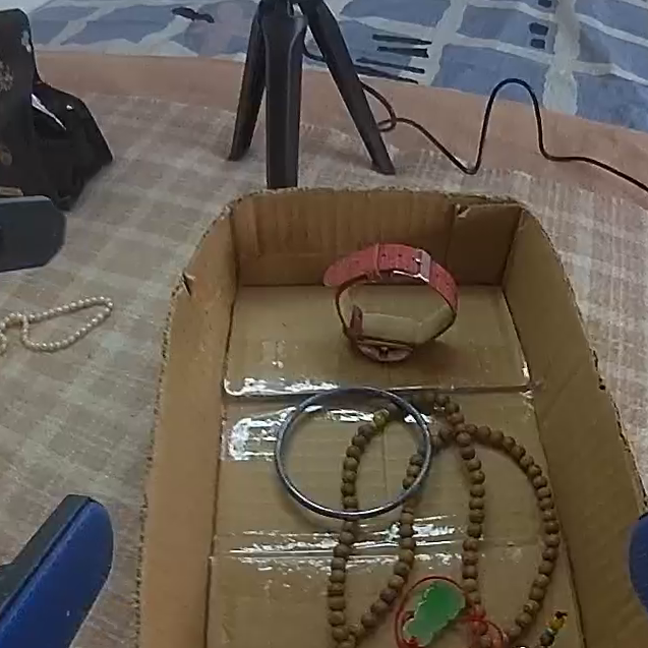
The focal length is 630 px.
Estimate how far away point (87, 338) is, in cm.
33.6
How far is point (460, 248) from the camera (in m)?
0.349
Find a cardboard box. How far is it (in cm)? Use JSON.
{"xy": [233, 561], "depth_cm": 25.1}
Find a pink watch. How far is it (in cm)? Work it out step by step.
Location: (379, 335)
Edges: (361, 249), (425, 344)
Size in pixels = √((425 - 361)² + (344 - 249)²) = 115 px
Physical size ≈ 5.9 cm
Distance = focal length · physical size / size in pixels = 630 · 5.9 / 115 = 32.3 cm
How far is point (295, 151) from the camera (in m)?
0.352
